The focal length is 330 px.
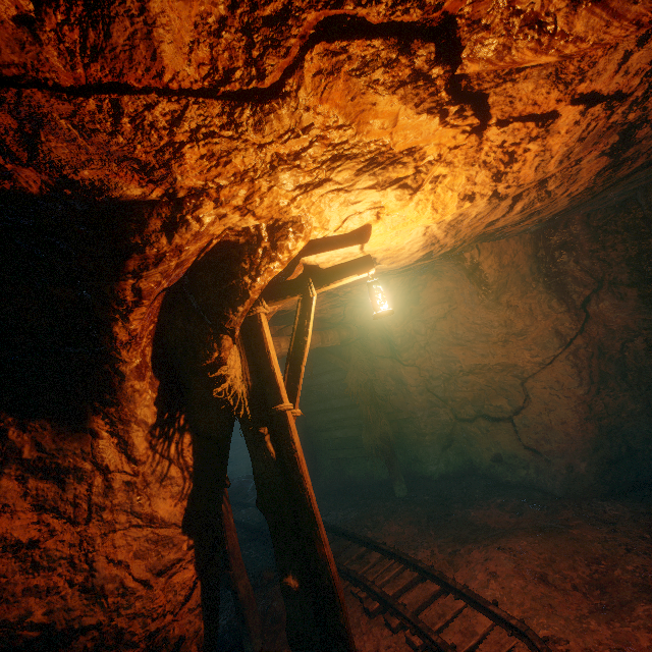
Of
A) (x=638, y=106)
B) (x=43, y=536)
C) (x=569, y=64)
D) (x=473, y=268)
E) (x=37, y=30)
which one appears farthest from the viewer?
(x=473, y=268)

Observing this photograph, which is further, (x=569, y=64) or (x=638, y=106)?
(x=638, y=106)

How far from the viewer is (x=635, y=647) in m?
2.89

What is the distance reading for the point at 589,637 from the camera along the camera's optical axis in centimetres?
309

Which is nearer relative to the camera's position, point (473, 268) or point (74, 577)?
point (74, 577)

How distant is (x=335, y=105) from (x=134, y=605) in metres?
3.64

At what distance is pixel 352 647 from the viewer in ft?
9.81

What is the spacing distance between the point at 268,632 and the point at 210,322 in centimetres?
443

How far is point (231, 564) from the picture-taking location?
431 centimetres

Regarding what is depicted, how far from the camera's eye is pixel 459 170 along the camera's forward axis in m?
2.75

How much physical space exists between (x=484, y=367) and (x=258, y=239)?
18.3 feet

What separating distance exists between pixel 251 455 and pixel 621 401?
20.1 feet

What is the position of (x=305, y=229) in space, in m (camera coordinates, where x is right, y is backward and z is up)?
(-0.19, -2.91, 0.86)

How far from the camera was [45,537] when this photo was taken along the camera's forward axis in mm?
2217

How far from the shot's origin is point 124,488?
101 inches

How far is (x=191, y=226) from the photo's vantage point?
6.86ft

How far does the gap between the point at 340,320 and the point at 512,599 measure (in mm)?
5266

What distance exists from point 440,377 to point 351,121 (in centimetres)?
634

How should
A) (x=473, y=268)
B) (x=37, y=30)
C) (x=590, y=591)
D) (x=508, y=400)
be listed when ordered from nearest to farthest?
(x=37, y=30)
(x=590, y=591)
(x=473, y=268)
(x=508, y=400)

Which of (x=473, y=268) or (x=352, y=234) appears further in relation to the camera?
(x=473, y=268)

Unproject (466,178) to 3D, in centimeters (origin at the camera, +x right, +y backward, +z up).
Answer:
(123, -286, 129)

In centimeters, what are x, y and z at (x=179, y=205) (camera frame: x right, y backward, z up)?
(-86, -193, 71)

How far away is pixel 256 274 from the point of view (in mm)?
2961
